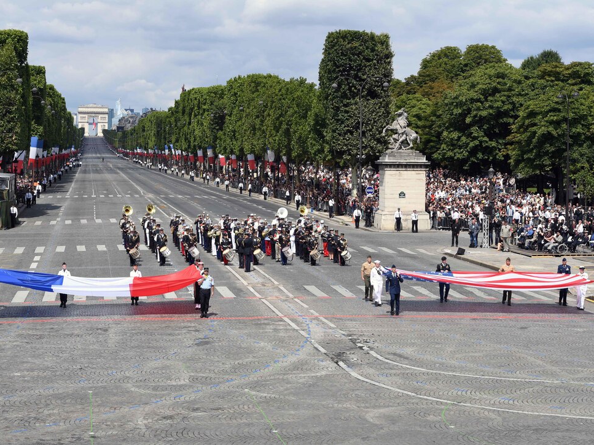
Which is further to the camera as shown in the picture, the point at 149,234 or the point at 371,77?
the point at 371,77

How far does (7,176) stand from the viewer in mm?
65514

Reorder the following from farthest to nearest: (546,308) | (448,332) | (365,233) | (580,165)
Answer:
(580,165)
(365,233)
(546,308)
(448,332)

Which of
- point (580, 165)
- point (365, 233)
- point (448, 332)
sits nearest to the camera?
point (448, 332)

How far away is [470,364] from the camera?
20.1m

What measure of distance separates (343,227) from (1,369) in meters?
43.7

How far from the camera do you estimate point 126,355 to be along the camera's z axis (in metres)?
20.7

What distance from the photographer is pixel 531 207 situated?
186 feet

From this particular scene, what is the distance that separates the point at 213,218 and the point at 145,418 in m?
50.1

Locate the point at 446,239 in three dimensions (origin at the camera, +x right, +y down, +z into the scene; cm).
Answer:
(907, 100, 5355)

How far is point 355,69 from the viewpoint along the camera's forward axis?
237ft

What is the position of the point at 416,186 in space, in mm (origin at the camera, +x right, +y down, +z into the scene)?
(7961, -2409, 58824)

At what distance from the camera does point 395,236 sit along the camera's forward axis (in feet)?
181

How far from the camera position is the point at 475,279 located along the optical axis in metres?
29.0

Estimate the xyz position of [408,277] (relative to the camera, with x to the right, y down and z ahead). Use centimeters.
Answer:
(365, 179, 2902)

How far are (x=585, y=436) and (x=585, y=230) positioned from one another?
3473 cm

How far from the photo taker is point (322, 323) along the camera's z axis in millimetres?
25192

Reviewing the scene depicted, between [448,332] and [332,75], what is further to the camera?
[332,75]

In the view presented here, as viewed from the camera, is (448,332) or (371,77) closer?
(448,332)

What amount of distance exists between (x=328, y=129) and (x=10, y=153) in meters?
26.7

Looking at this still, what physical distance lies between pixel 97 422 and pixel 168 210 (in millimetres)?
58784

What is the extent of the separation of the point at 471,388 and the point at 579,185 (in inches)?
2225

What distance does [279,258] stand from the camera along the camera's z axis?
1639 inches
